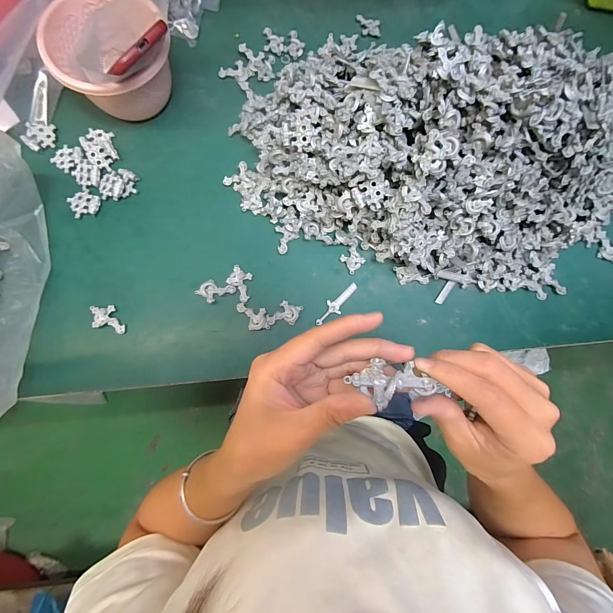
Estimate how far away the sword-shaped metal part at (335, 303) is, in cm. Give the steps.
Endpoints: (355, 283), (316, 325)
Actual size ≈ 7.8 cm
Size in pixels = sqrt((355 - 316)^2 + (325 - 283)^2) = 57 px
Focal length ≈ 300 px
Depth = focal length * actual size / size in pixels = 300 * 7.8 / 57 = 41.1 cm
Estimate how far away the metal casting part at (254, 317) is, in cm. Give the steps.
Endpoints: (237, 304), (269, 329)
Actual size ≈ 5.4 cm
Size in pixels = sqrt((269 - 237)^2 + (329 - 304)^2) = 41 px
Depth = focal length * actual size / size in pixels = 300 * 5.4 / 41 = 39.5 cm
